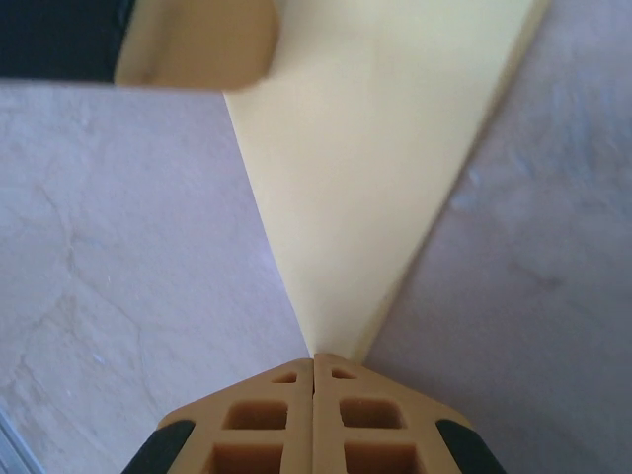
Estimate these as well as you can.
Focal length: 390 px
Need depth of the surface at column 26, row 353 from the camera. In centimetres, please.
19.1 cm
Where along the depth axis is the surface at column 342, row 226, counting from the camera? In centimetres, please.
8.6 cm
Depth reading at the surface at column 523, row 378? In centimetres, please.
7.1 cm
Not the pixel distance, the real one: how far is the surface at column 631, row 295 from the surface at column 97, row 327? In centimetres, please.
16.3 cm
